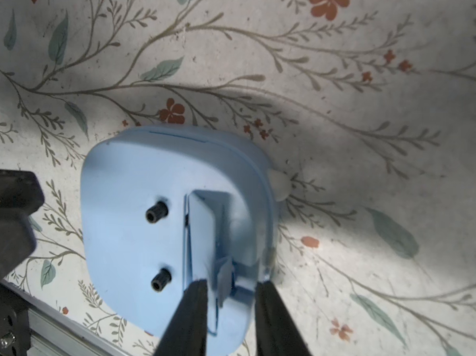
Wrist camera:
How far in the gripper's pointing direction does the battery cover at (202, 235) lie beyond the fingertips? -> 14 mm
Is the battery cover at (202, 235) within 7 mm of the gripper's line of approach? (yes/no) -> no
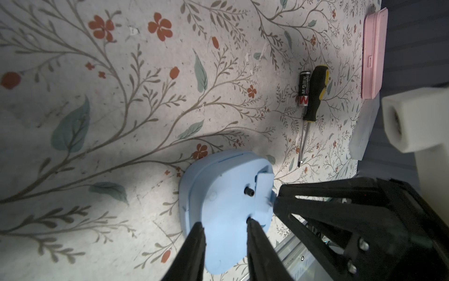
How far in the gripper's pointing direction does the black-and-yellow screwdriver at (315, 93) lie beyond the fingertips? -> 178 mm
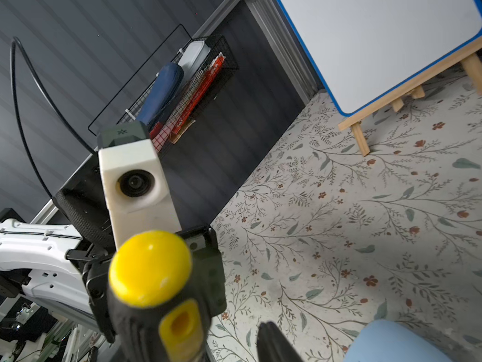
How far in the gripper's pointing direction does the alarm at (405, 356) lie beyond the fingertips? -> 86 mm
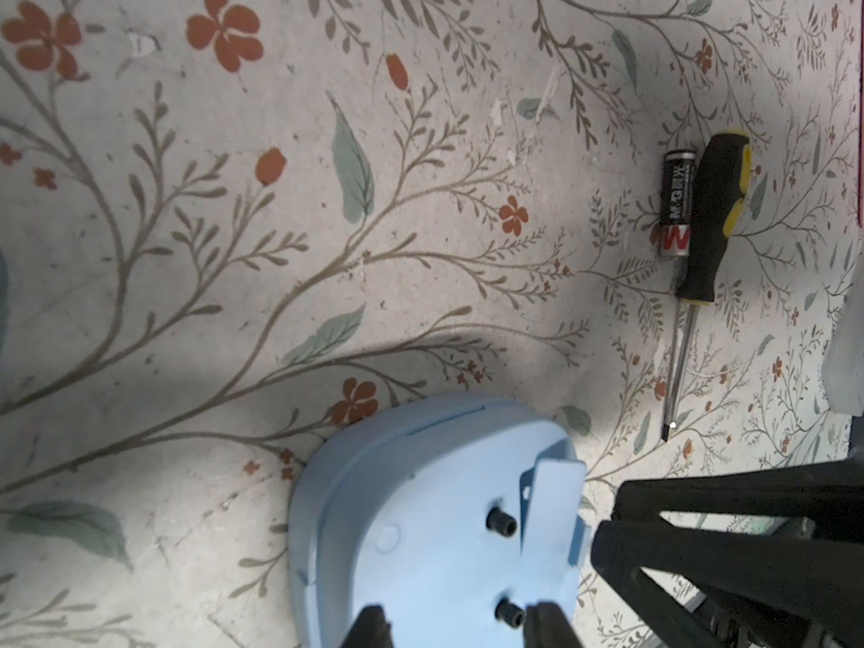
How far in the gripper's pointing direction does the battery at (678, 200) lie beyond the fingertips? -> 176 mm
